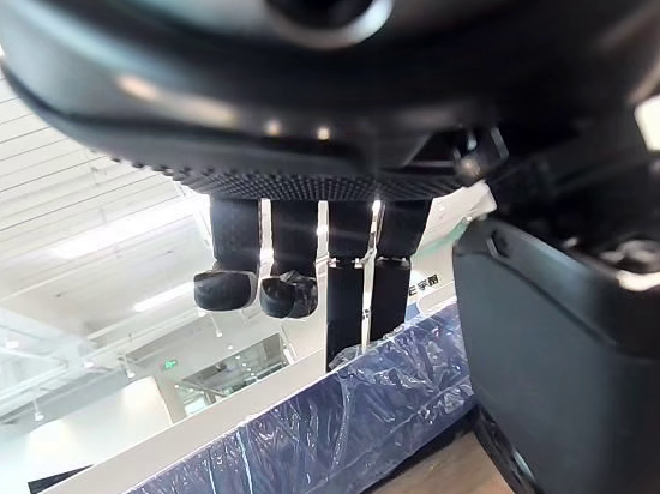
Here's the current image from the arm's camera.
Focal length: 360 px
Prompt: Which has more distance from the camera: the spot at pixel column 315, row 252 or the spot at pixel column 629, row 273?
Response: the spot at pixel column 315, row 252

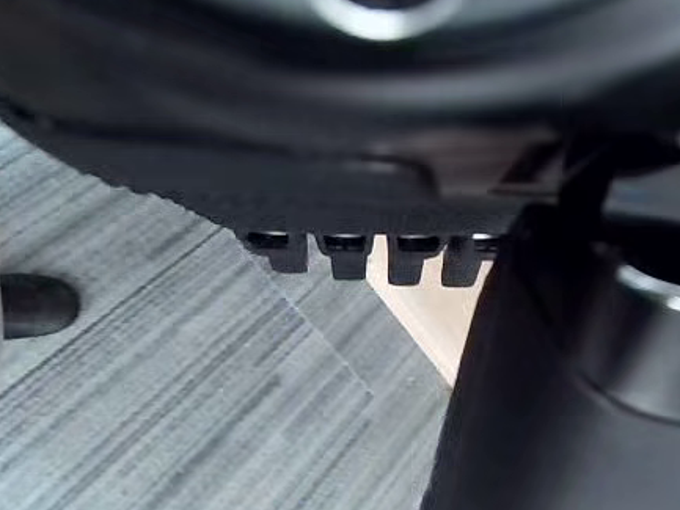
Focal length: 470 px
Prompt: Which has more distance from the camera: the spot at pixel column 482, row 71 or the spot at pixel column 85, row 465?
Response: the spot at pixel column 85, row 465

